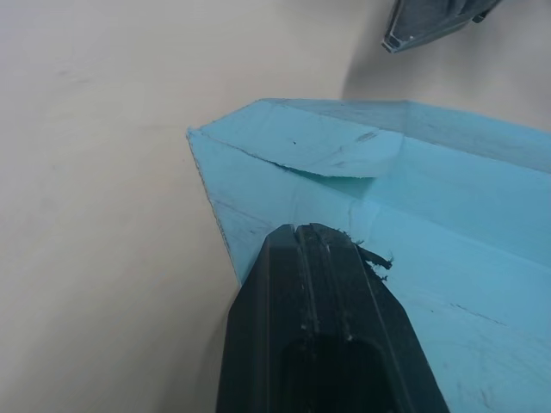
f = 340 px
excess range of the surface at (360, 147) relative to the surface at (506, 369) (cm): 3.7
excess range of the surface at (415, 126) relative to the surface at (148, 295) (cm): 3.9
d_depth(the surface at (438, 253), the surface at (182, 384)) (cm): 2.4
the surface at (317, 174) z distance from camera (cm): 11.2
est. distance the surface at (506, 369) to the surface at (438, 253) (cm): 3.4
